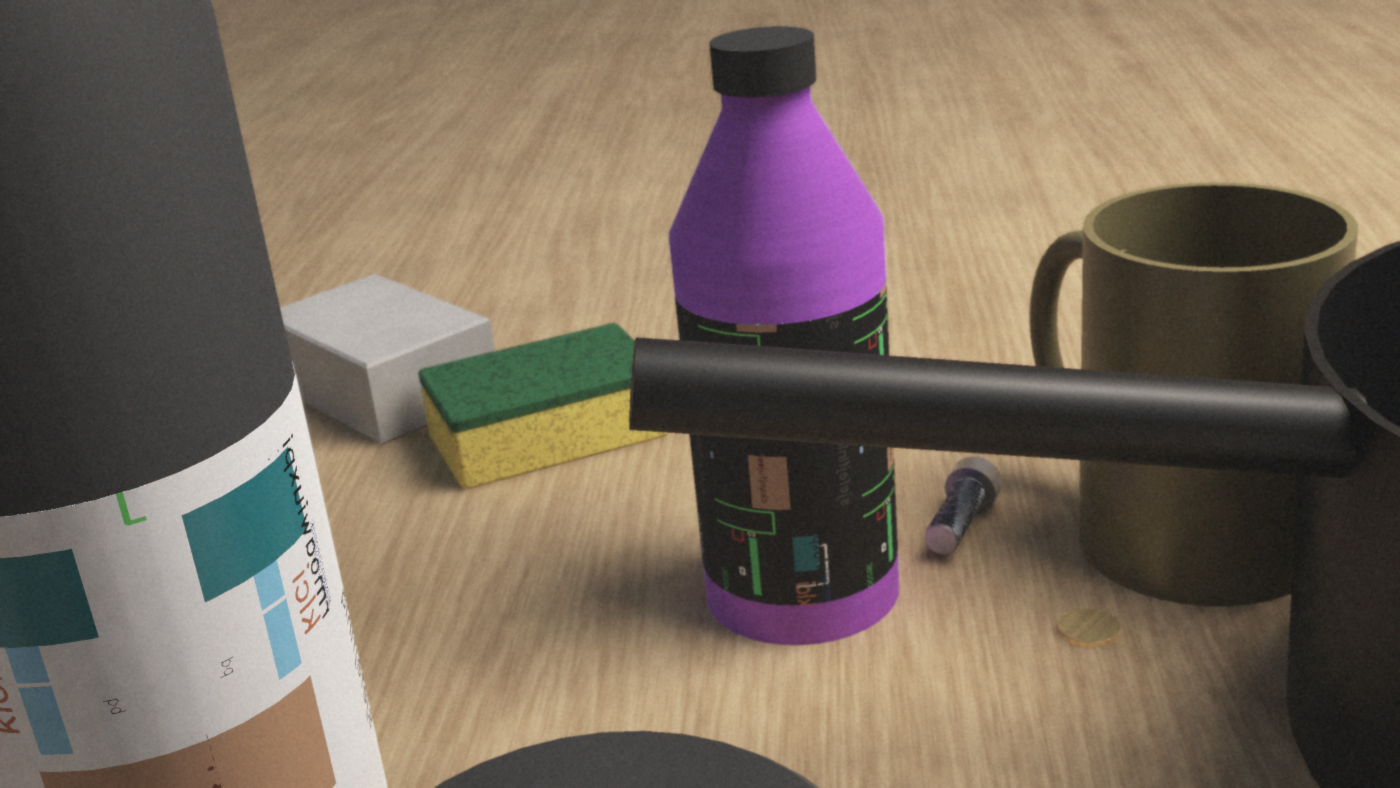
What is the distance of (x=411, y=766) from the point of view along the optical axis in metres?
0.457

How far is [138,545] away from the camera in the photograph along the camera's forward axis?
29.5 centimetres

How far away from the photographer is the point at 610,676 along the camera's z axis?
1.603 feet

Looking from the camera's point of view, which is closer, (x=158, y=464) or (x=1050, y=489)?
(x=158, y=464)

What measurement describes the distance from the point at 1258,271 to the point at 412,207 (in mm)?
608

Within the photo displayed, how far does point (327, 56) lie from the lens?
1362 millimetres

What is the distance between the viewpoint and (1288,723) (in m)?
0.438

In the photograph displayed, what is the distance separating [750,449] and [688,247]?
2.51 inches

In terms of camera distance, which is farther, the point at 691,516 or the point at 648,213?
the point at 648,213

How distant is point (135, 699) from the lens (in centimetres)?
30.6

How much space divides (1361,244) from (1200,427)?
1.478 feet

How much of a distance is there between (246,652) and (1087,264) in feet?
0.936

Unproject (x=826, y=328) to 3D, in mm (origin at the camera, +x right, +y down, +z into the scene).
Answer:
(36, -19, 450)

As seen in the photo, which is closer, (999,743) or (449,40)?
(999,743)

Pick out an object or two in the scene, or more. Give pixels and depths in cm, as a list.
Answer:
- block [376, 351]: 64.9 cm
- coin [1088, 627]: 48.5 cm

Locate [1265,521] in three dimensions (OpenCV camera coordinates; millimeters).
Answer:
(174, 39, 480)

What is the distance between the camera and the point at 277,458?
12.48 inches

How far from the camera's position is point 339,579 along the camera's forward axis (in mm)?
352
